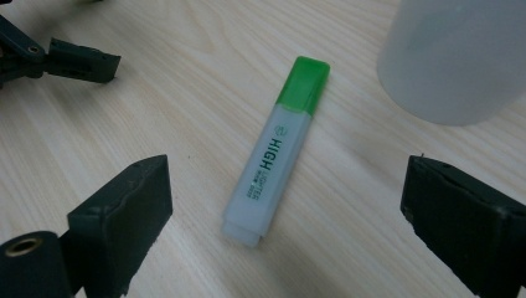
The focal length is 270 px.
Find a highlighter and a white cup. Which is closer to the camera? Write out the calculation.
Highlighter: pixel (273, 154), depth ≈ 15.3 cm
White cup: pixel (453, 56), depth ≈ 12.3 cm
Depths: 12.3 < 15.3
Closer to the camera: white cup
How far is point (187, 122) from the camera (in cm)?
18.2
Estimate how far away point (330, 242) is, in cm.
14.5
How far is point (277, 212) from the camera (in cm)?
15.3
